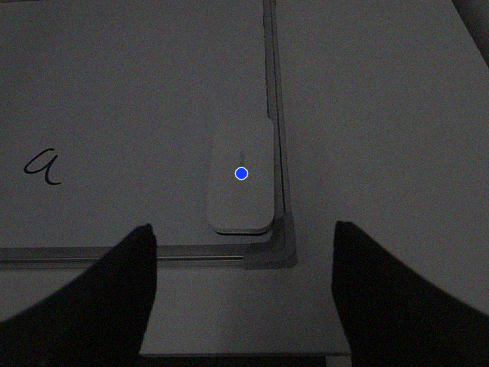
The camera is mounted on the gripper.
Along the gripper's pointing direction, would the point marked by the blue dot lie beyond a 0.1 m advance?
yes
